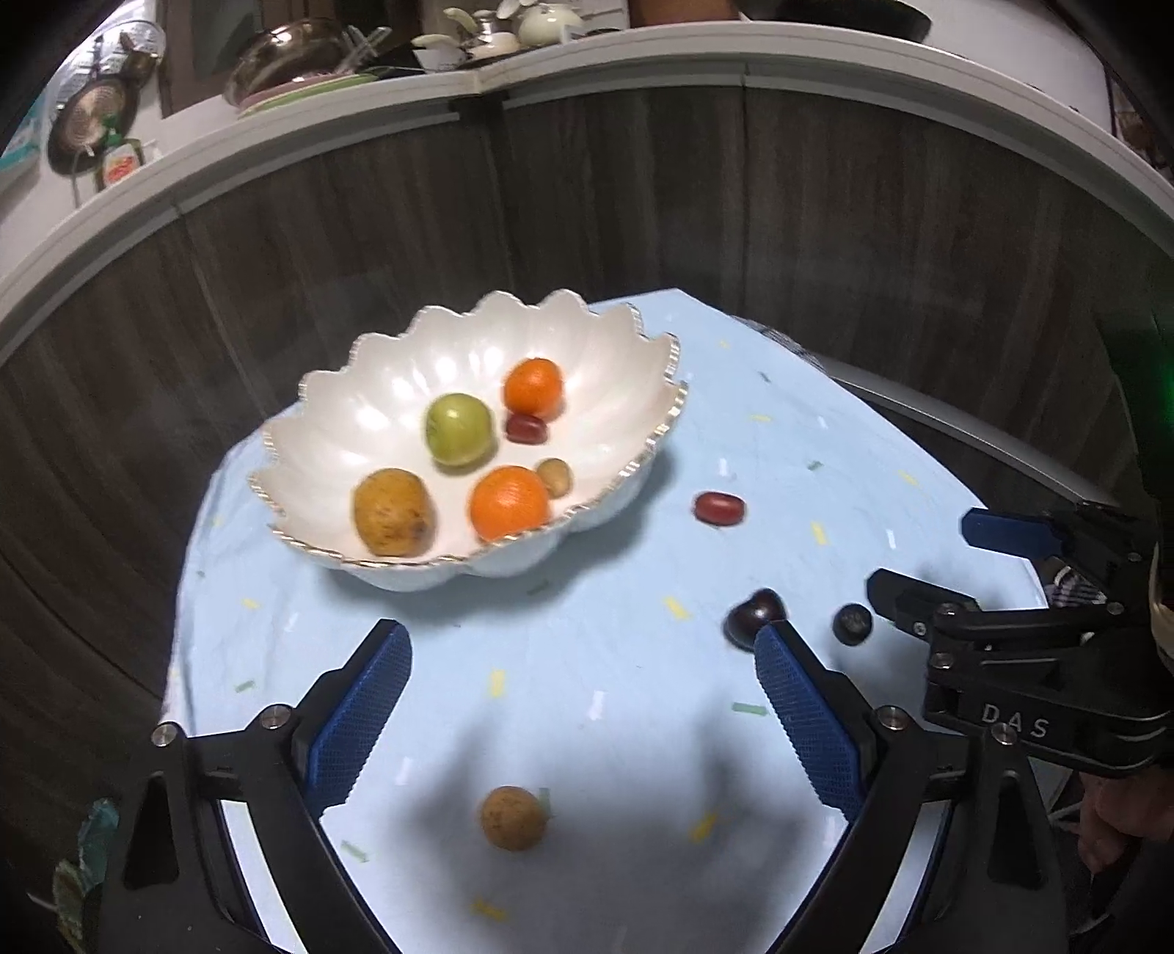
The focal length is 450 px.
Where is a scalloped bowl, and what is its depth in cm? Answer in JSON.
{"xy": [356, 419], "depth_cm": 32.3}
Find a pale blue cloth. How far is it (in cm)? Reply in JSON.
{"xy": [690, 833], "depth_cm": 13.9}
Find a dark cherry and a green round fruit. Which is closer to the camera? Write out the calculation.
Dark cherry: at (764, 607), depth: about 18.8 cm
Green round fruit: at (458, 425), depth: about 27.3 cm
Comparison: 18.8 < 27.3
Answer: dark cherry
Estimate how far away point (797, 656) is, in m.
0.088
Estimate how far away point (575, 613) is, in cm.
22.2
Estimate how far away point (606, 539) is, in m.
0.253
